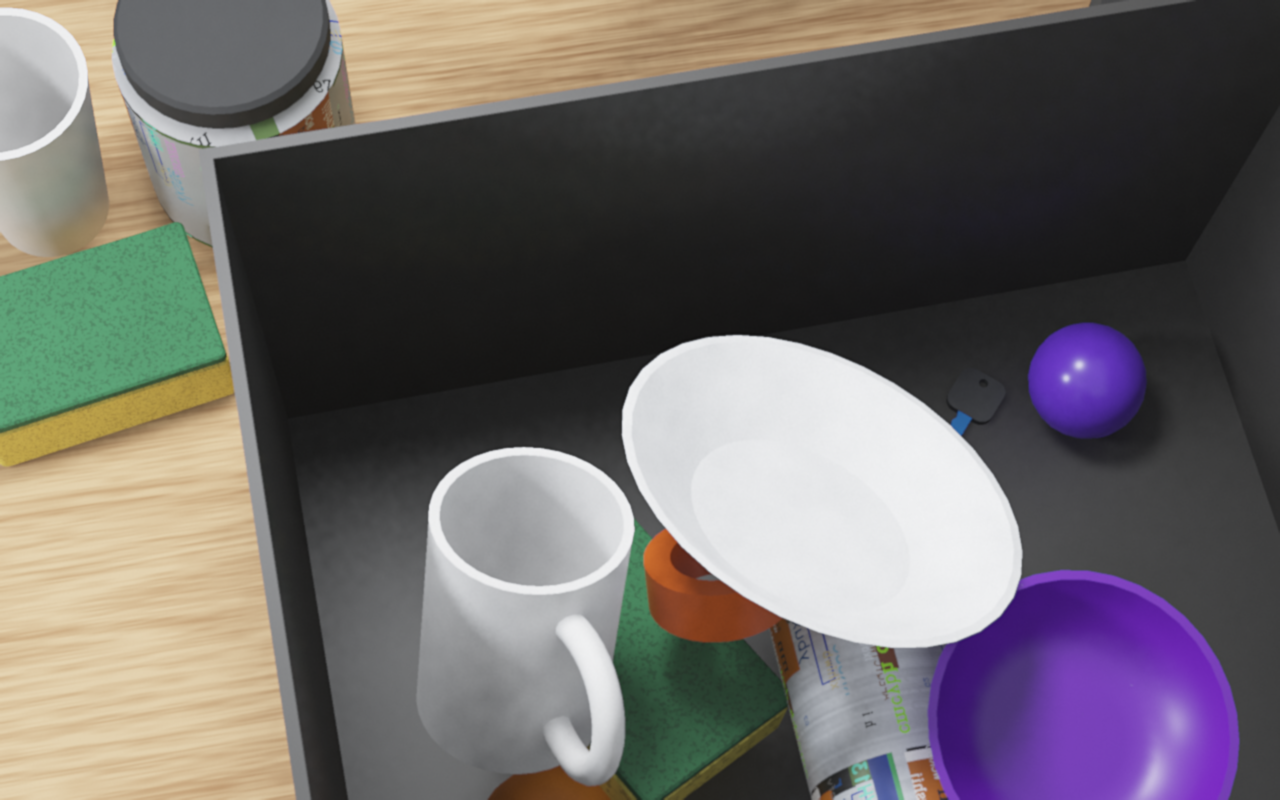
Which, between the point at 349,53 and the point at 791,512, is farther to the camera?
the point at 349,53

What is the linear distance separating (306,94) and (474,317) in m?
0.11

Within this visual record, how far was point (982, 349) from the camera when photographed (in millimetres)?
910

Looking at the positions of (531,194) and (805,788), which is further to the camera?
(805,788)

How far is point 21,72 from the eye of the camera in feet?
2.86

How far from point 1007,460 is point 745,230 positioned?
0.16 meters

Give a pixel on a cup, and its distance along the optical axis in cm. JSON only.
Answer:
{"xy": [59, 166], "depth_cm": 84.2}

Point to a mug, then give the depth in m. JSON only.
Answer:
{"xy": [525, 637], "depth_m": 0.669}

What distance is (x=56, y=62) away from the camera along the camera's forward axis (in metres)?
0.86

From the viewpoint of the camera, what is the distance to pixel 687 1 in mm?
977

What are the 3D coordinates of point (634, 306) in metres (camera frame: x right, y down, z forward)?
(-0.002, -0.037, 0.856)

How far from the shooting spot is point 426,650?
70.3cm

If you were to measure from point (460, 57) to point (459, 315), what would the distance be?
17.8cm

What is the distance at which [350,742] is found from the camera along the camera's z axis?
2.733ft

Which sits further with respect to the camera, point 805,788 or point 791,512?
point 805,788

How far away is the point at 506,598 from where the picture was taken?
2.158 feet

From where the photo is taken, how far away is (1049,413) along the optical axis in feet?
2.86

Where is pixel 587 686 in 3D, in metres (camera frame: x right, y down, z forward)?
(-0.016, 0.088, 0.655)

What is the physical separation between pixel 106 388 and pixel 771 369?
273mm
